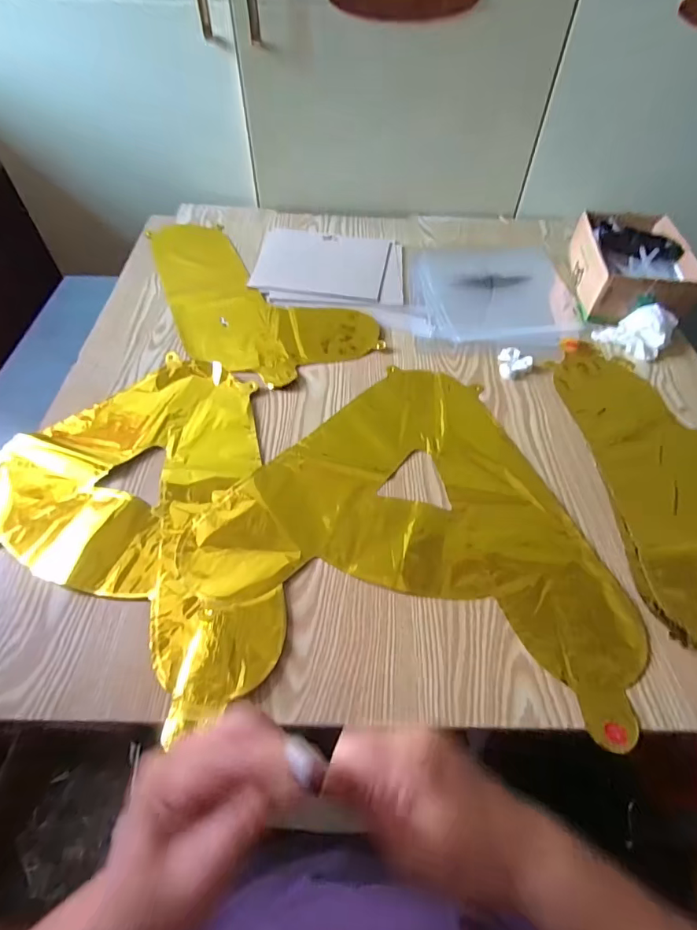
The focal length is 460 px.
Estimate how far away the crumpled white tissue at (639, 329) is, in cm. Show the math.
Endpoints: (602, 350), (673, 314)
Actual size: about 10.3 cm
Size in the image = sqrt((673 - 602)^2 + (350 - 314)^2) = 80 px
Distance = focal length * actual size / size in the image = 460 * 10.3 / 80 = 59.2 cm
